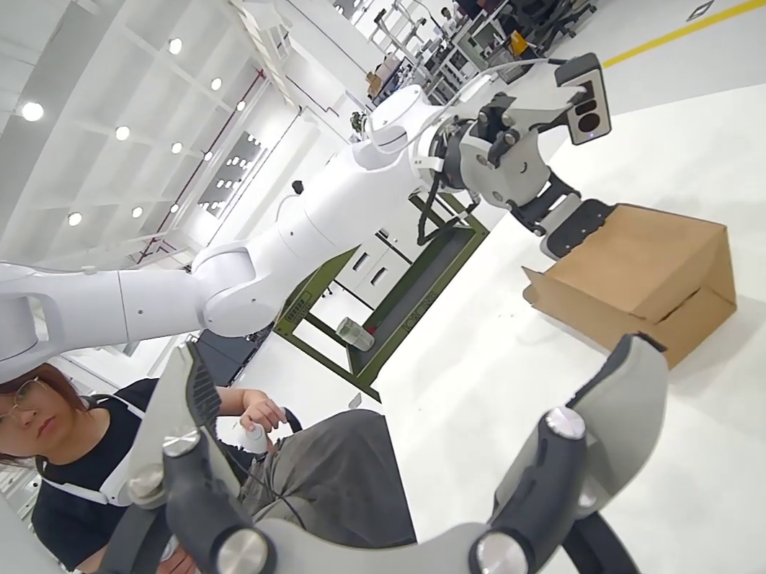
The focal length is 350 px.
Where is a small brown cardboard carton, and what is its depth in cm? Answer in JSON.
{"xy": [653, 272], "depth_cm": 21.3}
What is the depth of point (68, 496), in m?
0.61
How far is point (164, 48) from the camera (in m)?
4.06
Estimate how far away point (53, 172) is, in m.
3.86
